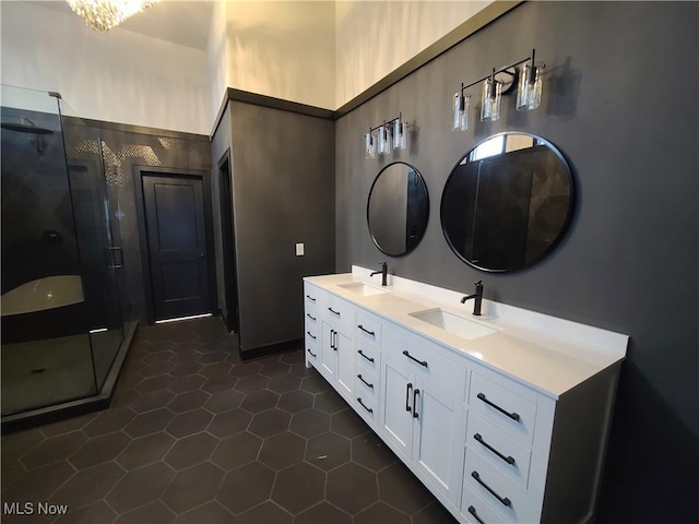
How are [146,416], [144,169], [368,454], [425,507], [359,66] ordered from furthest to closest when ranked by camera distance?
[144,169], [359,66], [146,416], [368,454], [425,507]

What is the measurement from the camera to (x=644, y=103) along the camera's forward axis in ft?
3.61

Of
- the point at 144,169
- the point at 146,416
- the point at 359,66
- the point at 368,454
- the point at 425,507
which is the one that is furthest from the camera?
the point at 144,169

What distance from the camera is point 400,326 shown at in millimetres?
1583

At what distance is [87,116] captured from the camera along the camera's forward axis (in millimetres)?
3373

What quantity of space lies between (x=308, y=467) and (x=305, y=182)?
95.1 inches

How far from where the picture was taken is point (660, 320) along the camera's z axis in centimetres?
110

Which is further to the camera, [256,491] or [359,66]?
[359,66]

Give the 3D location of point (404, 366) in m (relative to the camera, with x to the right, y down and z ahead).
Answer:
(0.30, 0.56, 1.58)

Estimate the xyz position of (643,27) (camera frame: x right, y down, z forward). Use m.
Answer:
(1.10, -0.88, 1.09)

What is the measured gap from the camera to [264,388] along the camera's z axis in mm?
2473

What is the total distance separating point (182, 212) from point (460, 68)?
3650 mm

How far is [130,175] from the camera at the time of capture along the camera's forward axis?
358cm

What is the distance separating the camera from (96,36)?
3.29 meters

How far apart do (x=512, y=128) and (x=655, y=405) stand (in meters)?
1.36

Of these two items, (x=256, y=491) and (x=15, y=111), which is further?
(x=15, y=111)

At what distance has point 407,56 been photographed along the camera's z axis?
2.11 m

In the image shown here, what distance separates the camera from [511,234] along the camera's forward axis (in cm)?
158

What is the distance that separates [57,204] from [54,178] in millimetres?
258

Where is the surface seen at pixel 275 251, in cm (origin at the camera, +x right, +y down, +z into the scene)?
(-74, -10, 294)

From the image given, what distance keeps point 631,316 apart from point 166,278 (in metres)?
4.52

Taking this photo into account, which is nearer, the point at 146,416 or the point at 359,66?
the point at 146,416

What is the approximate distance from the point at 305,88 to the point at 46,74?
2854 millimetres
